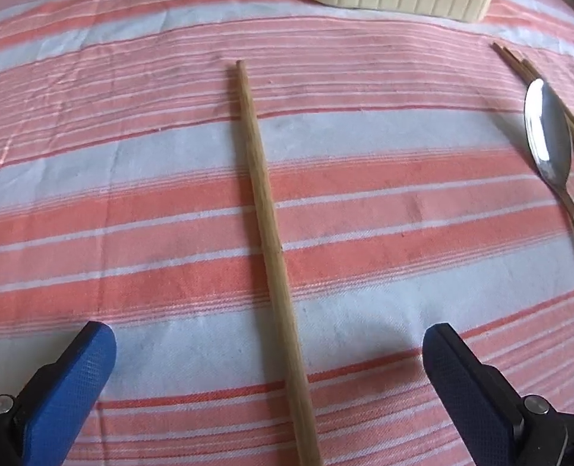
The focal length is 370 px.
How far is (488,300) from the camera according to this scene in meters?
0.123

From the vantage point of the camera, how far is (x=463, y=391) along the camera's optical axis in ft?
0.265

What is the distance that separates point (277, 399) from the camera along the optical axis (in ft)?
0.336

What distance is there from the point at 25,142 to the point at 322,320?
0.152m

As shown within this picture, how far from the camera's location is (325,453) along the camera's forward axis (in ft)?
0.313

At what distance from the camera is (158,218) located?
126 mm

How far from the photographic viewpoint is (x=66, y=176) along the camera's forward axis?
0.130 m

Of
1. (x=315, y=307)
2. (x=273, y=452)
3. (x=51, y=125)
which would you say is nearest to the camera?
(x=273, y=452)

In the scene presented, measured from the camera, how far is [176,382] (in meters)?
0.101

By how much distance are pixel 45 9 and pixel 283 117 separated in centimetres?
21.2

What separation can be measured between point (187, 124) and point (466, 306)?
0.133 metres

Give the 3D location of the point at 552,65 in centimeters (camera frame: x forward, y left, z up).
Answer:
(21.8, -21.9, 13.4)

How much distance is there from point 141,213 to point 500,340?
0.462 ft

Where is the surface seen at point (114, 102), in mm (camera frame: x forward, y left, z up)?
(150, 80, 61)

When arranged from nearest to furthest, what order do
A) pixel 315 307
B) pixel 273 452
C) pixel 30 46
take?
pixel 273 452
pixel 315 307
pixel 30 46

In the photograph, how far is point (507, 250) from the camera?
13.3 cm

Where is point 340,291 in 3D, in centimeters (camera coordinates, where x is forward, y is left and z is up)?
(12.0, -1.8, -1.9)

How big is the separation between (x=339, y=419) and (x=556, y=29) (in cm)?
40.6

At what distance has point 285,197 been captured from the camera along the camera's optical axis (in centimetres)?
13.5

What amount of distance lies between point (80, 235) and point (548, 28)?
416 mm

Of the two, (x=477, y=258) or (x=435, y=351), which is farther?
(x=477, y=258)

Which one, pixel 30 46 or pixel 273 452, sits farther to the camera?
pixel 30 46
